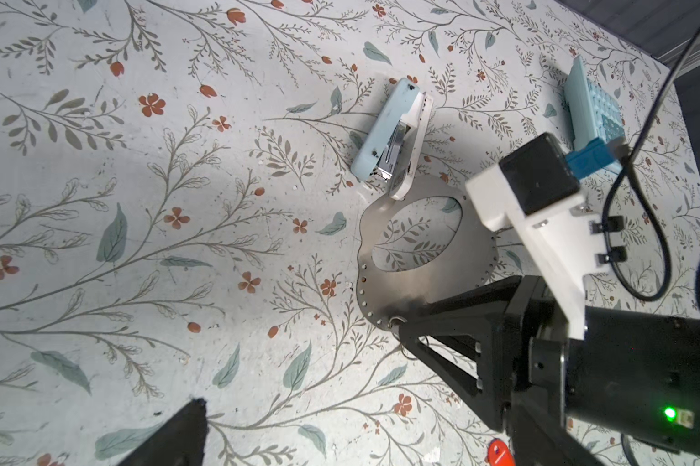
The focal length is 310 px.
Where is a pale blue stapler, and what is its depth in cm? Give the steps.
Location: (398, 131)
Edge pixels: (373, 125), (420, 150)
Apparent size = sqrt((420 - 373)^2 + (150 - 125)^2) = 53 px
Real size: about 4.5 cm
Distance = focal length * real size / apparent size = 310 * 4.5 / 53 = 26.3 cm
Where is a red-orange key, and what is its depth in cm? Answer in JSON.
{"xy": [502, 461], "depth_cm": 26.2}
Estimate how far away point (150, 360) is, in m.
0.185
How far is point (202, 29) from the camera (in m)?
0.245
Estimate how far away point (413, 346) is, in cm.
21.7
